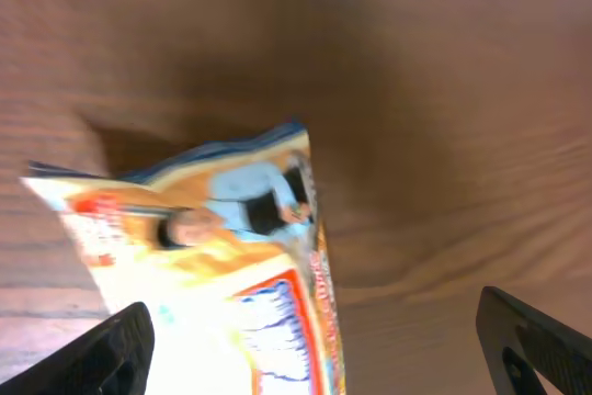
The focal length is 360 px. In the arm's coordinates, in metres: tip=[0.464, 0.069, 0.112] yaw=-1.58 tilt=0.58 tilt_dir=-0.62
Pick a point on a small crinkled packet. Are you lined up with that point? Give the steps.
Small crinkled packet: pixel (195, 232)
Going straight down, the gripper lands at: (253, 279)
Error right in the picture: about -0.024 m
Error up in the picture: about 0.021 m
Picture right, in the arm's axes = (cos(yaw), sin(yaw)) = (cos(-1.58), sin(-1.58)) = (-0.009, -1.000)
Picture up, in the arm's axes = (-sin(yaw), cos(yaw)) = (1.000, -0.009)
Move = error right * picture right + error up * picture up = -0.024 * (-0.009, -1.000) + 0.021 * (1.000, -0.009) = (0.021, 0.024) m
New position = tip + move = (0.464, 0.069) + (0.021, 0.024) = (0.485, 0.093) m
Length of the move = sqrt(0.021^2 + 0.024^2) = 0.032 m
Lined up (within 0.02 m)? 0.032 >= 0.02, so no
